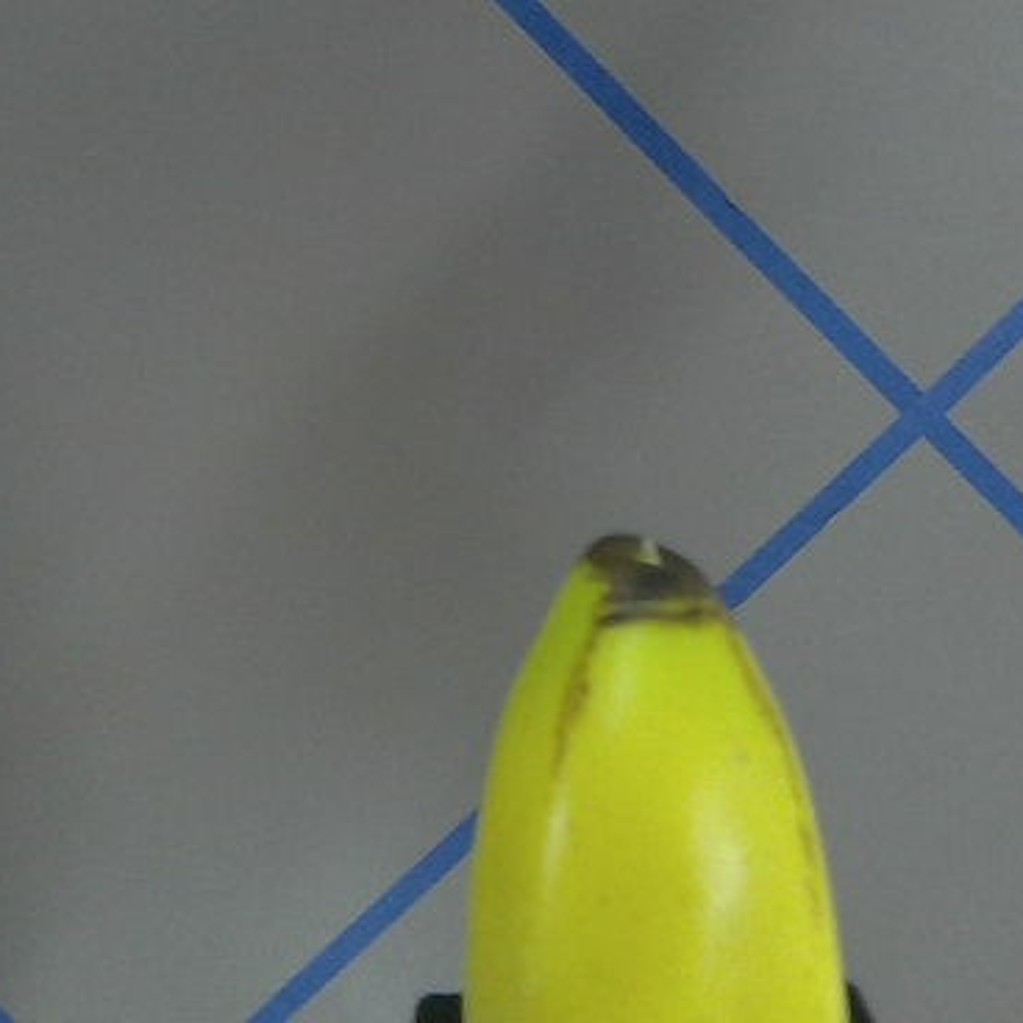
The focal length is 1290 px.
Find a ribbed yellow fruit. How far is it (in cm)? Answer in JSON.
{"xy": [649, 863], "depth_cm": 13.2}
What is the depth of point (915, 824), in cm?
44.9
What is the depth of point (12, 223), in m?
0.44
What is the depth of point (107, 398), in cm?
44.6
